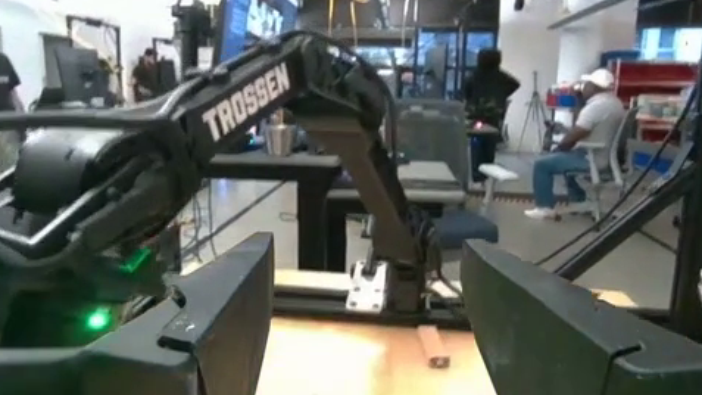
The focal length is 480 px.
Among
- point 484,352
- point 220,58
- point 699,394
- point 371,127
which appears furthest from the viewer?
point 220,58

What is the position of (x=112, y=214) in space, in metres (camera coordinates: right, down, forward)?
(-0.108, 0.008, 0.211)

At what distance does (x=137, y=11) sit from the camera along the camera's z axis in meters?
5.002

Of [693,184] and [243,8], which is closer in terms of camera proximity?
[693,184]

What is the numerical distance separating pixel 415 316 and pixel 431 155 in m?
1.759

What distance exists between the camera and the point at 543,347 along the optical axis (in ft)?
0.248

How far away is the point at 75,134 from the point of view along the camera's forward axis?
0.757 feet

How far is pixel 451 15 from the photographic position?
5.246 metres

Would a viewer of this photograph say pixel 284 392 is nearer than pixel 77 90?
Yes

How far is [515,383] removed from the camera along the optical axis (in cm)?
8.5

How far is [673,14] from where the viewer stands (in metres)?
4.938

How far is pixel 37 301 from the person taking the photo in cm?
20.8

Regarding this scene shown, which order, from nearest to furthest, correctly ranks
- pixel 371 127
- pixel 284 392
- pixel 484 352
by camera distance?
pixel 484 352
pixel 371 127
pixel 284 392

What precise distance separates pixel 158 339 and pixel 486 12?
5818mm

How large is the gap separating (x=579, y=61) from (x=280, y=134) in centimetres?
502.0

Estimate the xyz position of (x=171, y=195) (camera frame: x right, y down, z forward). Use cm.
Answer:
(-9.3, -0.1, 24.4)

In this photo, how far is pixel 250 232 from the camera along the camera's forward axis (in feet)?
11.896

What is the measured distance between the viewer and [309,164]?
1.215 meters

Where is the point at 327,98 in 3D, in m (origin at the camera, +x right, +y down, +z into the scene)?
(-0.020, -0.083, 0.396)

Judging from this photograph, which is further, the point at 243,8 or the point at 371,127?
the point at 243,8

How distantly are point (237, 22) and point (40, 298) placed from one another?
3.728 ft

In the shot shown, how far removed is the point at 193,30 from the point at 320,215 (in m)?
0.611

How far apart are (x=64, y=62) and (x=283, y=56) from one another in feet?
13.741
